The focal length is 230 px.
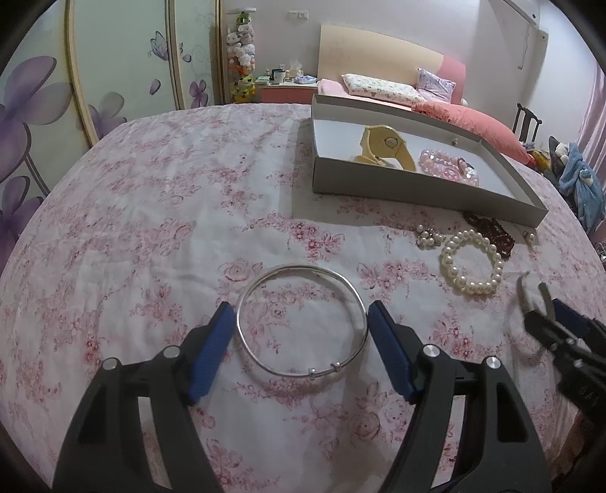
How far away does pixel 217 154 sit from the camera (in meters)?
0.232

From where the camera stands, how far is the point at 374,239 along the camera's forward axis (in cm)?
16.5

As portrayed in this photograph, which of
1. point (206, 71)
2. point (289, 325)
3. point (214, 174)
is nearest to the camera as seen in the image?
point (289, 325)

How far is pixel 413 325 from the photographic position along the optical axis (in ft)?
0.409

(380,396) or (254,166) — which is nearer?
(380,396)

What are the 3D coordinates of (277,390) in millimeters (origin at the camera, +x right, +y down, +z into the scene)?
(-12, 71, 100)

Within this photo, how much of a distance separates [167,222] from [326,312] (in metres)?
0.140

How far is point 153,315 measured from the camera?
0.383ft

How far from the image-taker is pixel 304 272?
0.476 ft

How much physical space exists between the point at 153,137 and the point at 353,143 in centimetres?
29.4

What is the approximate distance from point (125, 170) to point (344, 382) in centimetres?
31.5

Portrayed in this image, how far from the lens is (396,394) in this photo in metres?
0.099

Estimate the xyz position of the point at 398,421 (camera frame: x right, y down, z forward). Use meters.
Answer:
(0.050, 0.091, 0.089)

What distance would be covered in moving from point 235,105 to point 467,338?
45.9 centimetres

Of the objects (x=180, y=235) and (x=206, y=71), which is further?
(x=206, y=71)

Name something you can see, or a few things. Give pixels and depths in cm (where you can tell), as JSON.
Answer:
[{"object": "thin silver bangle", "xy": [301, 320]}, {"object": "floral cloth", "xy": [151, 227], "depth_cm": 16.0}]

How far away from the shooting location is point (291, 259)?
0.494ft

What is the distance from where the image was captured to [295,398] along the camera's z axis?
98mm
